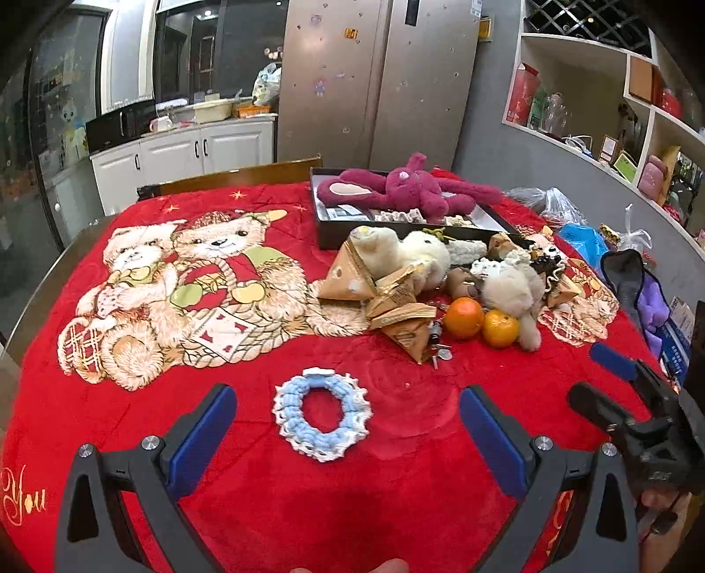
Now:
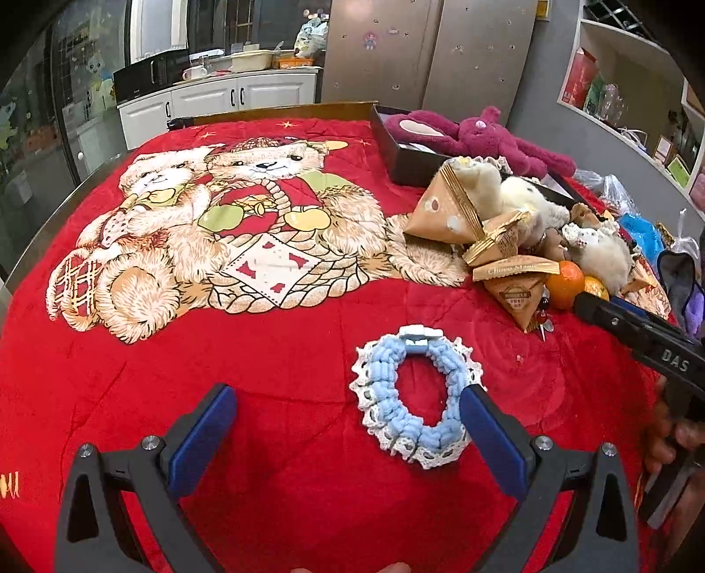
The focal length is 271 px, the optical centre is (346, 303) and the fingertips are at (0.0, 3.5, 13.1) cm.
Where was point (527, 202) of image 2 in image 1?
[422, 254]
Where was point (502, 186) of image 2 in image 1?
[401, 243]
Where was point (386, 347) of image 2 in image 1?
[293, 384]
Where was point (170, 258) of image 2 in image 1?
[153, 328]
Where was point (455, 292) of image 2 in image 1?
[357, 339]
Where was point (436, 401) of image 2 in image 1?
[334, 417]
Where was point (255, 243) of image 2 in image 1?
[211, 315]
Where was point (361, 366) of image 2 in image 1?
[279, 397]
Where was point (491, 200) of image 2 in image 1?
[391, 258]
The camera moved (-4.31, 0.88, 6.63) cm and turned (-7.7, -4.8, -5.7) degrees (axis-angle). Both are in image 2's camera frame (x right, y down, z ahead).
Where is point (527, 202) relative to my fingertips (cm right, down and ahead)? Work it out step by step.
Match in image 1: (422, 254)
Lens distortion: too large to triangulate
Depth by eye ~ 16.8 cm
Right of the camera ~ 14.3 cm
Down from the camera ~ -8.0 cm
Offset = (right, down, depth) - fingertips = (14.3, -8.0, 16.8) - (0.0, 3.5, 13.1) = (14.3, -11.5, 3.7) cm
Would closing now pinch that exact spot? no
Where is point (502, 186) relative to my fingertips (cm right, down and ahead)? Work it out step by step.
Match in image 1: (401, 243)
Lens distortion: too large to triangulate
Depth by eye ~ 17.9 cm
Right of the camera ~ 12.7 cm
Down from the camera ~ -9.6 cm
Offset = (right, down, depth) - fingertips = (12.7, -9.6, 17.9) - (0.0, 3.5, 13.1) = (12.7, -13.1, 4.8) cm
Would closing now pinch that exact spot? no
